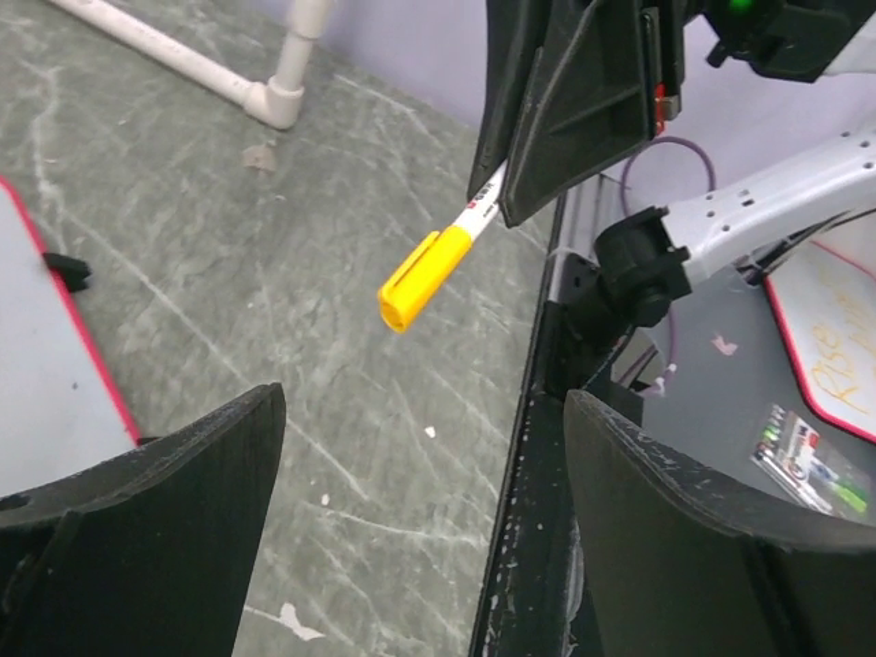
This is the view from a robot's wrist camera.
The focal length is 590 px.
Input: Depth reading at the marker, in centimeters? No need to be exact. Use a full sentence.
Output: The distance between the lens and the marker is 19 centimeters.
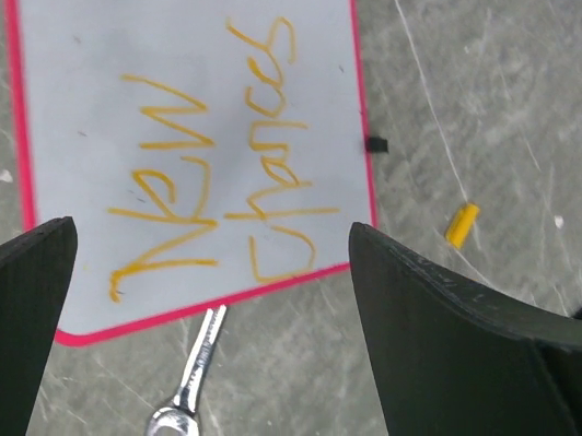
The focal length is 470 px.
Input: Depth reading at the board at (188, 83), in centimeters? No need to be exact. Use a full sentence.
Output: The distance between the lens and the board is 30 centimeters.
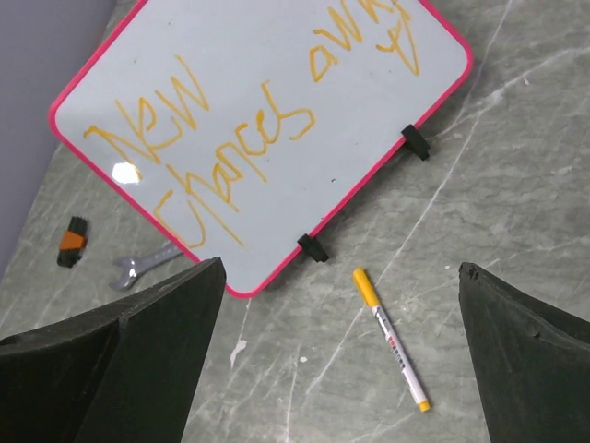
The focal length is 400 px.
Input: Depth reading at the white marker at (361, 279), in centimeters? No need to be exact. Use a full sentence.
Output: The distance between the lens and the white marker at (361, 279) is 39 centimeters.
